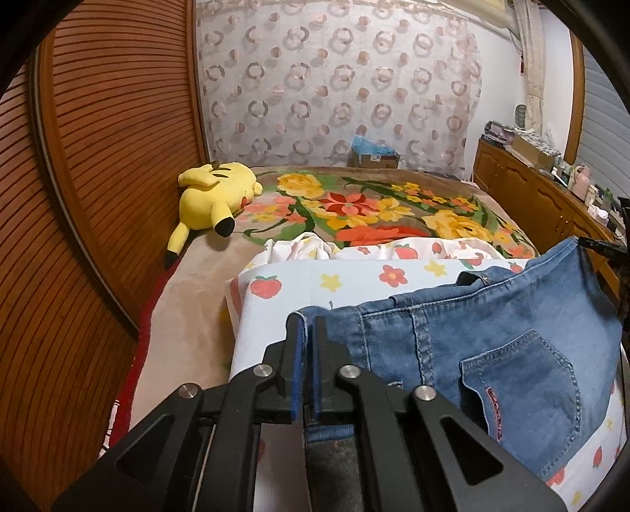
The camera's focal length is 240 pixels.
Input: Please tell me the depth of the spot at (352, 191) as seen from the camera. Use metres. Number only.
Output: 1.045
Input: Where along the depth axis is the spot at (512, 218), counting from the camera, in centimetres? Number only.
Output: 135.1
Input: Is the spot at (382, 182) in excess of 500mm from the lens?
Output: yes
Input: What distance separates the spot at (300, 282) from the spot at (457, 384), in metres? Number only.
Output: 0.182
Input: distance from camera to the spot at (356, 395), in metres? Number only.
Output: 0.070
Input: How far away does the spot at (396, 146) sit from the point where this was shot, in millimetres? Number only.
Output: 1703
